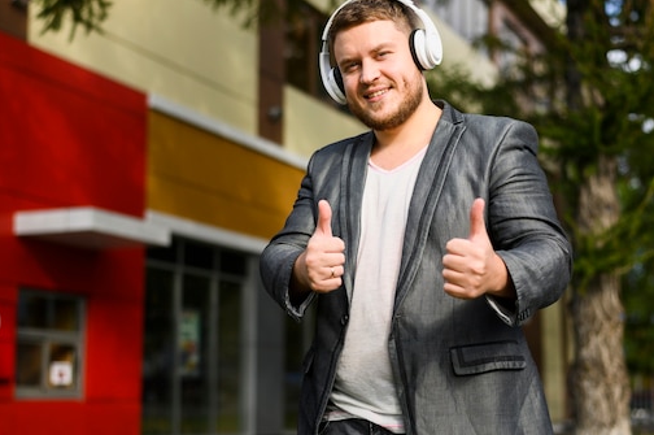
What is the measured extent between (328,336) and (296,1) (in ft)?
36.8

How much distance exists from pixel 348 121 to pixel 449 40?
6.57m

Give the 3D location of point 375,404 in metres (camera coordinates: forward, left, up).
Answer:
(2.37, -0.10, -0.40)

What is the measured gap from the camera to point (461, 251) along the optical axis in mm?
2053

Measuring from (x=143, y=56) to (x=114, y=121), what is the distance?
1.48m

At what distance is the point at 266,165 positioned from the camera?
2001 cm

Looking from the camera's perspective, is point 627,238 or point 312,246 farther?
point 627,238

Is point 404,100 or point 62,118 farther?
point 62,118

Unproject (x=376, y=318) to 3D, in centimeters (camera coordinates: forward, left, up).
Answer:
(237, -11, -22)

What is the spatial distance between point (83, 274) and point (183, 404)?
3417mm

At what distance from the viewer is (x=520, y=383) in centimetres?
231

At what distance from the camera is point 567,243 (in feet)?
7.52

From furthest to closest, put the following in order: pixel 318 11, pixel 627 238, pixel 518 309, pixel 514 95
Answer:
pixel 318 11, pixel 514 95, pixel 627 238, pixel 518 309

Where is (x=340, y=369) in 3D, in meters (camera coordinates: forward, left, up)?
(2.40, -0.03, -0.33)

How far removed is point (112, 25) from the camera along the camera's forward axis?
51.9 ft

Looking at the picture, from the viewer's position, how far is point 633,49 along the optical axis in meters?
10.1

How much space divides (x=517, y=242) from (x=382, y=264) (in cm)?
30

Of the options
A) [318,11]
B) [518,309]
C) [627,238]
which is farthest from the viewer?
[318,11]

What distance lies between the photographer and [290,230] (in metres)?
2.56

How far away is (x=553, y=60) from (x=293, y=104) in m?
10.9

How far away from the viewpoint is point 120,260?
15662 mm

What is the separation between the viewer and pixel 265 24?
13.6 metres
